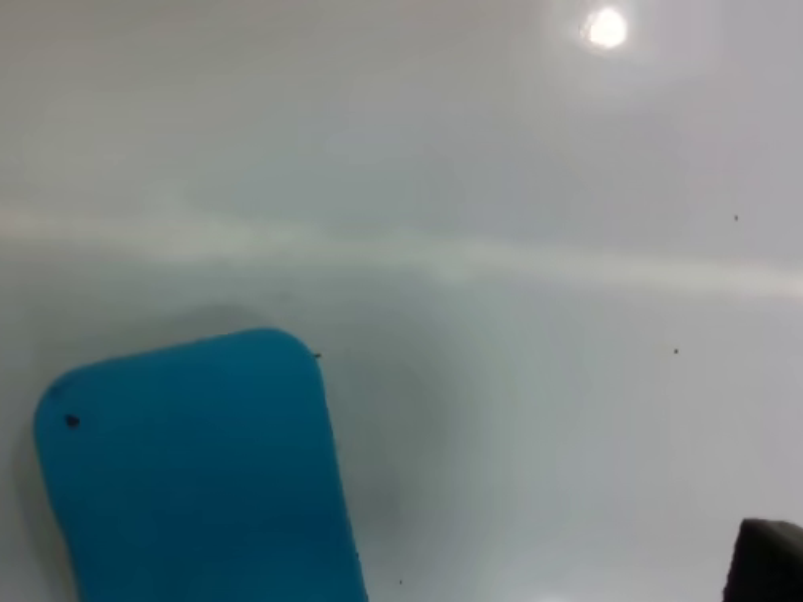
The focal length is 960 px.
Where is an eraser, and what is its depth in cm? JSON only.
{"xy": [217, 556], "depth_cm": 17.3}
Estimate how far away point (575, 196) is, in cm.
18.2
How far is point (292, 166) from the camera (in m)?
0.177
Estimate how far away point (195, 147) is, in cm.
17.5
